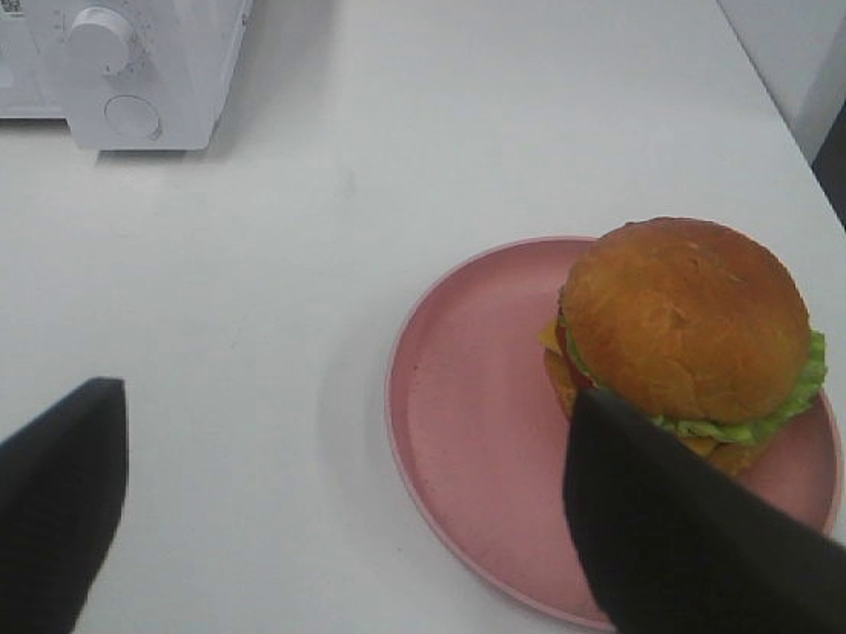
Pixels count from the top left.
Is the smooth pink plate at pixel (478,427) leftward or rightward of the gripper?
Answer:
right
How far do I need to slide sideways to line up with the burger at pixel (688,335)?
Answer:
right by 13.5 cm
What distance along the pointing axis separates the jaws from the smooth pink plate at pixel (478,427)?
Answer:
22.3 cm
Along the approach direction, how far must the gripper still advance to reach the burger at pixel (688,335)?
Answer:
16.6 cm
